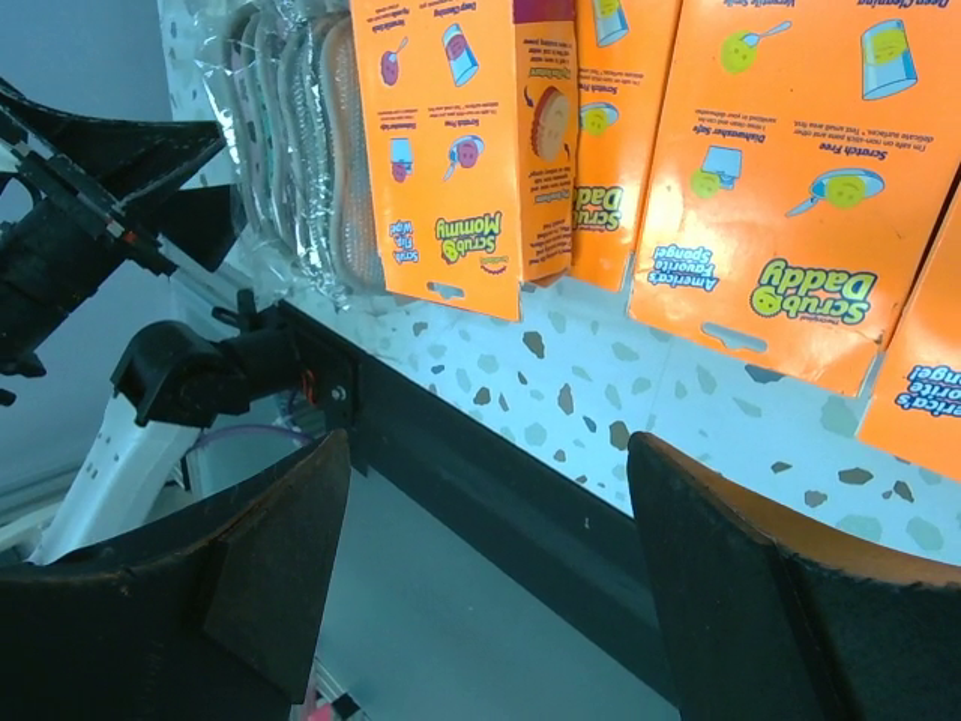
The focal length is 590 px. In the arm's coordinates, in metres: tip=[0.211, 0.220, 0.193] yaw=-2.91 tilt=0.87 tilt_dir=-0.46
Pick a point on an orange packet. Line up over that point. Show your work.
Orange packet: at (469, 83)
Going straight down, the gripper lands at: (718, 323)
Gap right in the picture ≈ -0.097 m
Gap up in the picture ≈ 0.094 m
Picture right, in the arm's axes = (cos(yaw), sin(yaw)) = (cos(-2.91), sin(-2.91)) = (-0.973, -0.230)
Picture up, in the arm's axes = (-sin(yaw), cos(yaw)) = (0.230, -0.973)
Move = gap right × picture right + gap up × picture up = -0.097 × (-0.973, -0.230) + 0.094 × (0.230, -0.973) = (0.116, -0.069) m
Target = tip + move = (0.211, 0.220) + (0.116, -0.069) = (0.327, 0.151) m
Length of the move = √(0.116² + (-0.069)²) = 0.135 m
Already lined up (within 0.02 m)? 0.135 ≥ 0.02, so no
